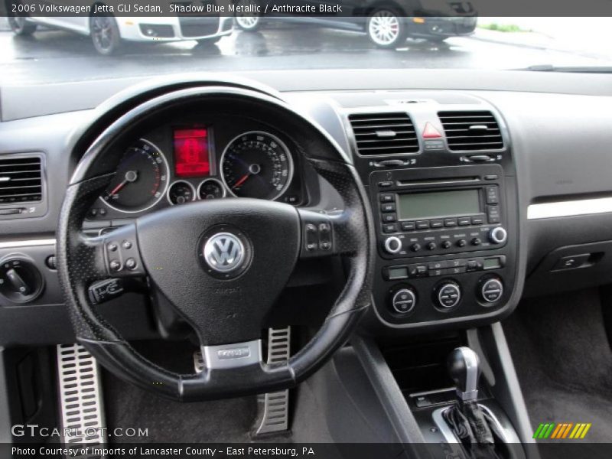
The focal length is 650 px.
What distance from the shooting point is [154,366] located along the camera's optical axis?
1377mm

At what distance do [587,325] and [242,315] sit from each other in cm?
196

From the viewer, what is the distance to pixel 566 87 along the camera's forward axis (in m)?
2.53

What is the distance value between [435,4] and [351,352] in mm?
1387

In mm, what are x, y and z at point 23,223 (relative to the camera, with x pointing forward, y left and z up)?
(1726, 749, 15)

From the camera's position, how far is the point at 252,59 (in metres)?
2.18

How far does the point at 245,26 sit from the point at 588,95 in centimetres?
137

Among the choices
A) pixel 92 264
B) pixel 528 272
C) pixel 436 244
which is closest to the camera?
pixel 92 264

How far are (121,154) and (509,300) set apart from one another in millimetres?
1271

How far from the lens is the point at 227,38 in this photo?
6.88ft

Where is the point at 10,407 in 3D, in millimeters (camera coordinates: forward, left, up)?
(2023, 918, -552)

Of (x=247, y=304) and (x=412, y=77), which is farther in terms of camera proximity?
(x=412, y=77)

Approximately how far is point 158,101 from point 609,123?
172 cm

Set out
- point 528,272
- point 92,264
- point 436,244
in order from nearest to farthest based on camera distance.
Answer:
point 92,264 → point 436,244 → point 528,272

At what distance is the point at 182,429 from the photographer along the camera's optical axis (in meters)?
2.50

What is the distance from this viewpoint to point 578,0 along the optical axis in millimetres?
2541

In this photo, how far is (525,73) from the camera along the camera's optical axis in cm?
250

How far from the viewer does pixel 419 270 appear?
1891 millimetres

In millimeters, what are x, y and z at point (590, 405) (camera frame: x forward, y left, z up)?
(2631, -1151, -712)

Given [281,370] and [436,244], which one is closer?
[281,370]

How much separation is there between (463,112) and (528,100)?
1.34 feet

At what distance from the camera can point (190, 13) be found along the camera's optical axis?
6.46 feet

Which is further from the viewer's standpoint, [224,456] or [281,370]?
[224,456]
